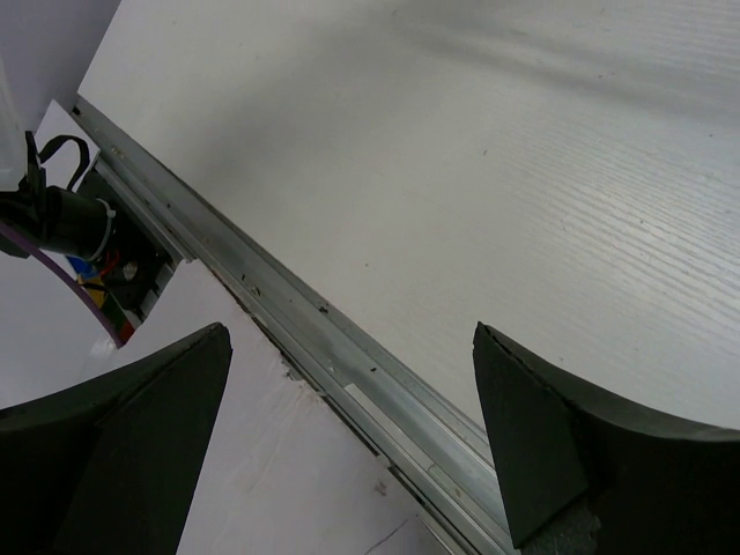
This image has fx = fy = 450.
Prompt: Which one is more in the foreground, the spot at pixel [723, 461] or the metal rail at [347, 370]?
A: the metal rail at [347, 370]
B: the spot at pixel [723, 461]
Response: B: the spot at pixel [723, 461]

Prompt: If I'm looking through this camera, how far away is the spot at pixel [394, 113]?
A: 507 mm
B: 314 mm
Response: B: 314 mm

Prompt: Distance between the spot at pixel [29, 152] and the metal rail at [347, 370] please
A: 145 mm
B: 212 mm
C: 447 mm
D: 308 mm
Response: D: 308 mm

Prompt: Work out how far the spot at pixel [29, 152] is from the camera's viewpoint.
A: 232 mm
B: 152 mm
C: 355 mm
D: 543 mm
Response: C: 355 mm

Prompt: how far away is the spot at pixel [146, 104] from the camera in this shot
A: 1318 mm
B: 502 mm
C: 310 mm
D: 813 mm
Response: B: 502 mm

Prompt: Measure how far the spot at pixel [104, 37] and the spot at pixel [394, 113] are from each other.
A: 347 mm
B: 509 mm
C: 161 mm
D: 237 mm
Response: B: 509 mm

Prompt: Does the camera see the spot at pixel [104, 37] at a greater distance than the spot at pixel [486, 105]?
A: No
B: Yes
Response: B: Yes

